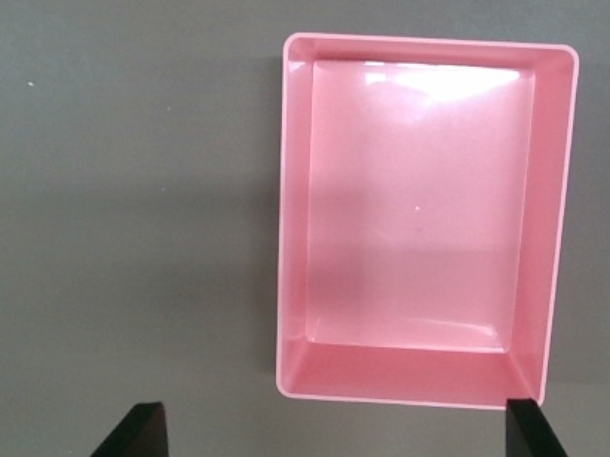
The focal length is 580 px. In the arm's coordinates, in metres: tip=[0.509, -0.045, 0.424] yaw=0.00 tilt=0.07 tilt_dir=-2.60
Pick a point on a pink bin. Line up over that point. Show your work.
Pink bin: at (425, 147)
Going straight down, the gripper lands at: (383, 196)
Error right in the picture ≈ 0.042 m
Error up in the picture ≈ 0.049 m
Picture right, in the arm's axes = (cos(yaw), sin(yaw)) = (cos(0.00), sin(0.00)) = (1.000, 0.000)
Picture up, in the arm's axes = (-sin(yaw), cos(yaw)) = (0.000, 1.000)
Move = error right × picture right + error up × picture up = 0.042 × (1.000, 0.000) + 0.049 × (0.000, 1.000) = (0.042, 0.049) m
Target = tip + move = (0.509, -0.045) + (0.042, 0.049) = (0.551, 0.004) m
Length of the move = √(0.042² + 0.049²) = 0.065 m
Lined up to begin with (within 0.02 m)? 0.065 ≥ 0.02, so no
